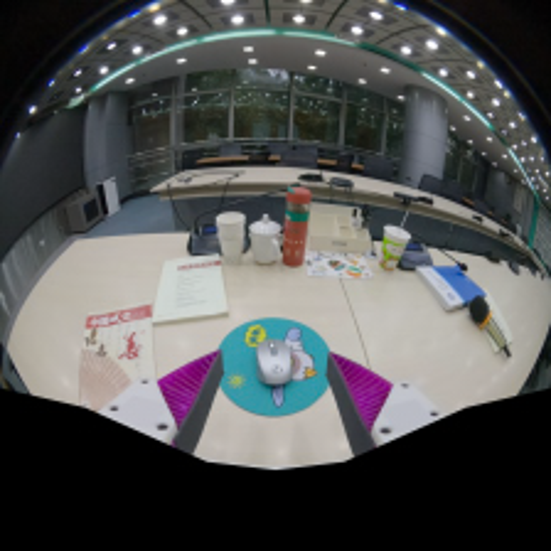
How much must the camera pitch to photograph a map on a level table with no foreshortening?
About 53 deg

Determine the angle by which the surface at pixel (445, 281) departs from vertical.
About 88 deg

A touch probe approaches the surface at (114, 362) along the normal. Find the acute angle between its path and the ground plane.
About 88 deg

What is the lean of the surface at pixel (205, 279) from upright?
About 89 deg

